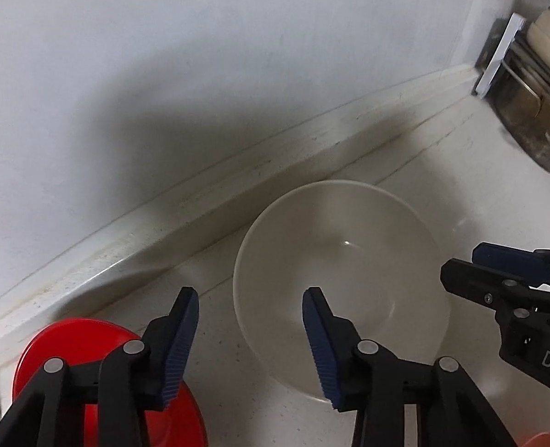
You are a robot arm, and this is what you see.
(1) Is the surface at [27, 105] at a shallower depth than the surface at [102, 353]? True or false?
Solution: True.
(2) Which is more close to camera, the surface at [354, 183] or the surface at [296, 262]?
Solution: The surface at [354, 183].
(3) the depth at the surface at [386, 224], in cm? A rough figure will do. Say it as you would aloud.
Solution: Seventeen centimetres.
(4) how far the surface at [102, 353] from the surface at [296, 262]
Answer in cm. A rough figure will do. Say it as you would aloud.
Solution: Fourteen centimetres.
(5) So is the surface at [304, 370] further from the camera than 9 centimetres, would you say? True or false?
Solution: True.
